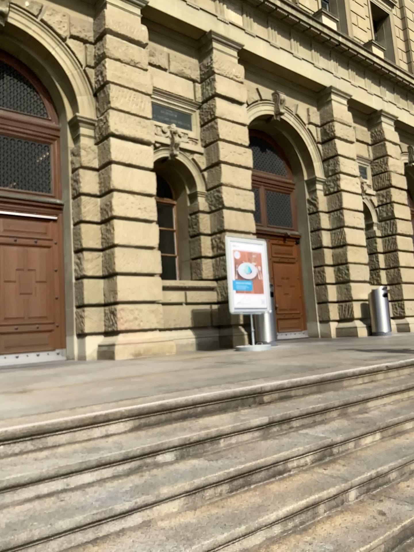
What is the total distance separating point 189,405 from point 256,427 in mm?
466

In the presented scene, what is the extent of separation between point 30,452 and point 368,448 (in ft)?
6.83

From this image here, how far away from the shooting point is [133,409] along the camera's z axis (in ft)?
9.50

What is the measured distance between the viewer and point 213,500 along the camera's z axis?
7.52 feet

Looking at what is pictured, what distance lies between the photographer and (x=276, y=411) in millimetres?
3291

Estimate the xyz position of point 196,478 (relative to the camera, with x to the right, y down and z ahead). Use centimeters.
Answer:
(-5, 105, 233)

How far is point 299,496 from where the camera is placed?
92.5 inches

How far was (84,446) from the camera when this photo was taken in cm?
244

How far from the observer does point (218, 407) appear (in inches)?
127

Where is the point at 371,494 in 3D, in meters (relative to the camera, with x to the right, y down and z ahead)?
(0.90, 1.23, 2.55)

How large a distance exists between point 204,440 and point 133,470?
22.4 inches

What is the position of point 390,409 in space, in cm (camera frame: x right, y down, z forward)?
(146, 110, 367)

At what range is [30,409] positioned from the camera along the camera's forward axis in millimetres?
2678

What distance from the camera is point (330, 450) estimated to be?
2.94m

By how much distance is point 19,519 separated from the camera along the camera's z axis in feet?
6.22
